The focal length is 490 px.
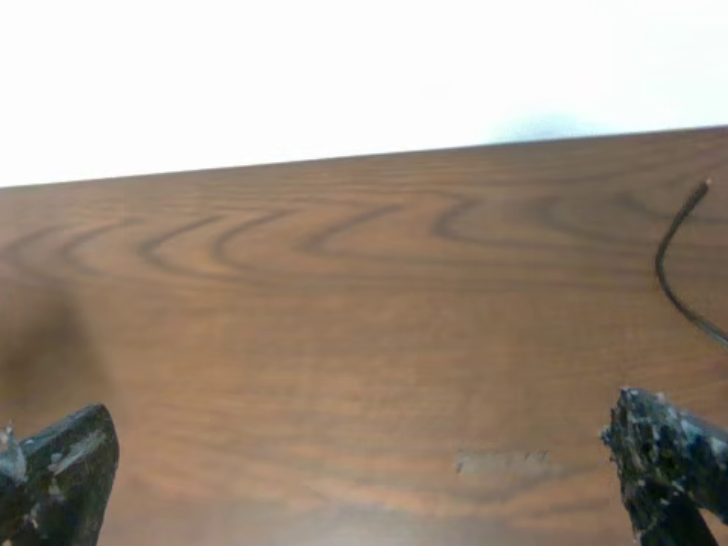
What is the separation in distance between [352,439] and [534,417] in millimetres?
157

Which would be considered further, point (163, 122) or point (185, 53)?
point (163, 122)

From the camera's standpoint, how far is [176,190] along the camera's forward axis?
58.7 cm

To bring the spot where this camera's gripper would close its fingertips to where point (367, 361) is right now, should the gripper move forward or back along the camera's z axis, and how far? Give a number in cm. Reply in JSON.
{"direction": "forward", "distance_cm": 36.7}

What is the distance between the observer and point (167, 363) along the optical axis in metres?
0.504

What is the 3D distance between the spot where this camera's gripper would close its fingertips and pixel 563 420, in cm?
36.6

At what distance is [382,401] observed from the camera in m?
0.445

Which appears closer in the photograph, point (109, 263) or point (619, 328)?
point (619, 328)

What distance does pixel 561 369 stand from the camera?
42.4 cm

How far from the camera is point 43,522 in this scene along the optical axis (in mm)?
77

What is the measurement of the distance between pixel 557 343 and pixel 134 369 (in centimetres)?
41.9

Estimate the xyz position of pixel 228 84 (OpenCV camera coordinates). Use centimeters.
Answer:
(-12.6, -17.4, 44.9)

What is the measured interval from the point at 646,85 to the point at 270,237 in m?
0.381

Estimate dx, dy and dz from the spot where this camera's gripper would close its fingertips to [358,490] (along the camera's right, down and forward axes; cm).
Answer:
(-0.2, 15.2, 32.6)

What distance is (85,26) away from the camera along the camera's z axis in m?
0.391

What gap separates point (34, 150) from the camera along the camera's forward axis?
0.560 m

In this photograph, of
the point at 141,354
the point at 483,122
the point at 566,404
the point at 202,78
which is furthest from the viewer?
the point at 141,354

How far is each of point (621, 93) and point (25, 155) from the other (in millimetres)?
643

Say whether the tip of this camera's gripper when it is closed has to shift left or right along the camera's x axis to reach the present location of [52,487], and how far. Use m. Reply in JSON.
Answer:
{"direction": "left", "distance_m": 0.046}

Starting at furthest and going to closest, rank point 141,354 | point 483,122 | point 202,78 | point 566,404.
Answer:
point 141,354
point 483,122
point 202,78
point 566,404

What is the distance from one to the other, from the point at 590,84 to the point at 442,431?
1.068 feet

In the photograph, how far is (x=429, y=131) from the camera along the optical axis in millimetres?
496

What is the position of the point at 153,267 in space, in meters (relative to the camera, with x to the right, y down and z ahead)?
(-0.239, -0.006, 0.552)

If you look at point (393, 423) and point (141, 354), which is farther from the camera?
point (141, 354)

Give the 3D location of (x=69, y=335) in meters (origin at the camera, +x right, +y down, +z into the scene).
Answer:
(-0.333, 0.071, 0.542)

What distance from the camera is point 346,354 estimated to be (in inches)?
18.44

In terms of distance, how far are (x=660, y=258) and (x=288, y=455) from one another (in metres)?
0.375
